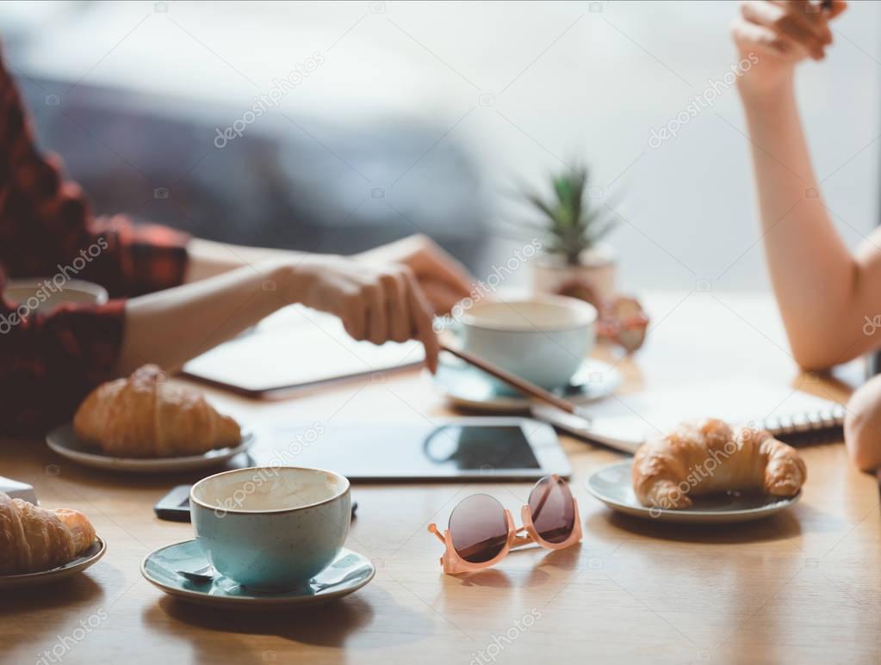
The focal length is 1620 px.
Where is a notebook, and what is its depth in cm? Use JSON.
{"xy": [701, 403], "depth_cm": 133.8}
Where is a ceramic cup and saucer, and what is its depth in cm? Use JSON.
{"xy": [264, 541], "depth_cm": 91.6}
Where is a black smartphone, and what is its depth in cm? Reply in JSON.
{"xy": [182, 504], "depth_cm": 108.6}
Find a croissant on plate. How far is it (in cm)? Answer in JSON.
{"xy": [713, 464], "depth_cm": 109.2}
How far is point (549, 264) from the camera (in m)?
1.687
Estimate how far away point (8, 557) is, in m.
0.938
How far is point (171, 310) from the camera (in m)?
1.325
